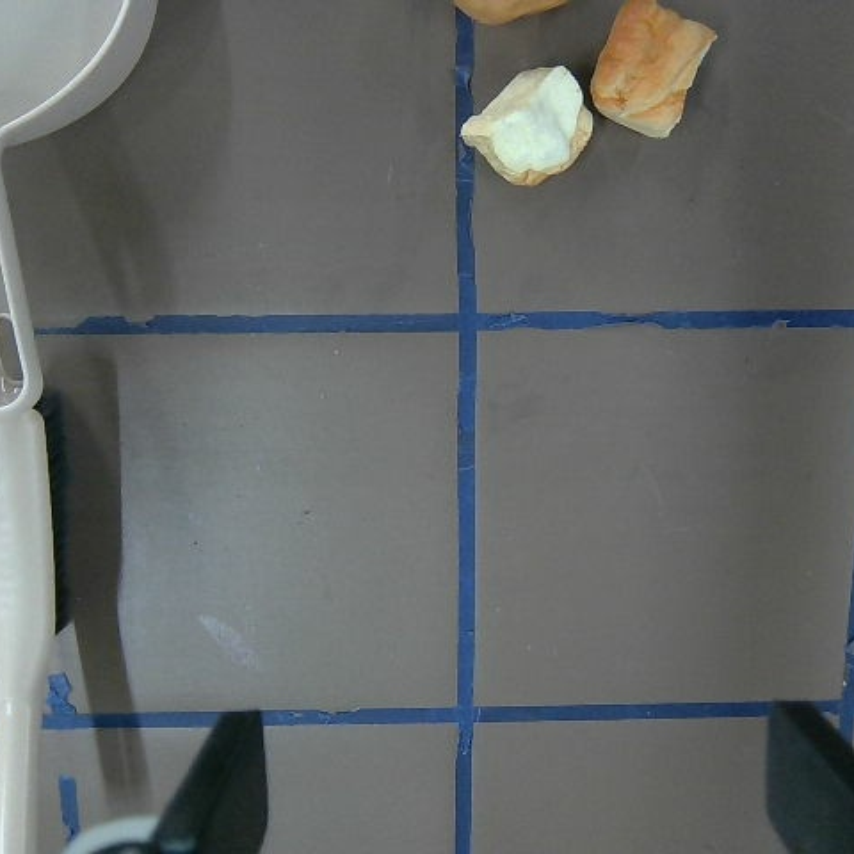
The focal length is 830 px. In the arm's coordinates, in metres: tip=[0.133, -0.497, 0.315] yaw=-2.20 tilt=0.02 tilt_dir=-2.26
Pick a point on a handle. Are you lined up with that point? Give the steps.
Handle: pixel (8, 475)
Where the gripper would land: (458, 466)
Gap right in the picture ≈ -0.230 m
Gap up in the picture ≈ 0.010 m
Picture right, in the arm's axes = (cos(yaw), sin(yaw)) = (cos(-2.20), sin(-2.20)) = (-0.589, -0.808)
Picture up, in the arm's axes = (-sin(yaw), cos(yaw)) = (0.808, -0.589)
Move = gap right * picture right + gap up * picture up = -0.230 * (-0.589, -0.808) + 0.010 * (0.808, -0.589) = (0.144, 0.180) m
Target = tip + move = (0.133, -0.497) + (0.144, 0.180) = (0.277, -0.317) m
Length of the move = sqrt(0.144^2 + 0.180^2) = 0.231 m
Lined up (within 0.02 m)? 0.231 >= 0.02, so no
